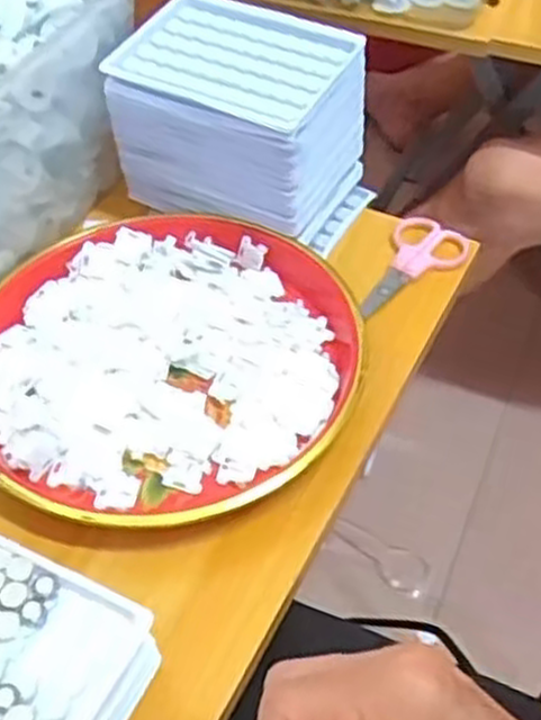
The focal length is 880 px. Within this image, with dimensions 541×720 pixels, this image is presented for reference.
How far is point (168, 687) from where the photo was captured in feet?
1.293

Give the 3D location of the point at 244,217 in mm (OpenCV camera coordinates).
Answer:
(-16, -88, 544)

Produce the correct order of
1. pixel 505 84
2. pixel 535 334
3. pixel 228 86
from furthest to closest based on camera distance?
pixel 535 334 > pixel 505 84 > pixel 228 86

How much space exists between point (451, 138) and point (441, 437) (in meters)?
0.536

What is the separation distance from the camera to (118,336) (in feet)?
1.671

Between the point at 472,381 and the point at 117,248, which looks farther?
the point at 472,381

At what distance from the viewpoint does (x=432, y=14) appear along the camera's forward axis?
2.417ft

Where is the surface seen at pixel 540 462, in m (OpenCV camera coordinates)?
(0.317, 0.121, 1.037)

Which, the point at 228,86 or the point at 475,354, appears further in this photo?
the point at 475,354

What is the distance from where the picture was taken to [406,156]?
55.41 inches

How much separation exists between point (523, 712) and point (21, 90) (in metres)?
0.420

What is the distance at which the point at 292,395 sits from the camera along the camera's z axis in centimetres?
48.0

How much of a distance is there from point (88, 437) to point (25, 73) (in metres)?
0.202

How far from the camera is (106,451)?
46.1cm

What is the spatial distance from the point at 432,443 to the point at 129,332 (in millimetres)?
620

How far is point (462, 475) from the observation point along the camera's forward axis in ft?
3.391

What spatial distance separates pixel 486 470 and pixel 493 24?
0.514 m

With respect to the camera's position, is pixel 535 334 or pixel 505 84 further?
pixel 535 334

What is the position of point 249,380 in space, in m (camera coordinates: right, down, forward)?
(-0.012, 0.011, 0.486)

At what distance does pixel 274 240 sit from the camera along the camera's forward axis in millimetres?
540

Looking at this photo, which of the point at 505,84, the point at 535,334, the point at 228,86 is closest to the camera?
the point at 228,86

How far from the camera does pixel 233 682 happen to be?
0.399 m

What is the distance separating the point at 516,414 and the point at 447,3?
0.521 metres
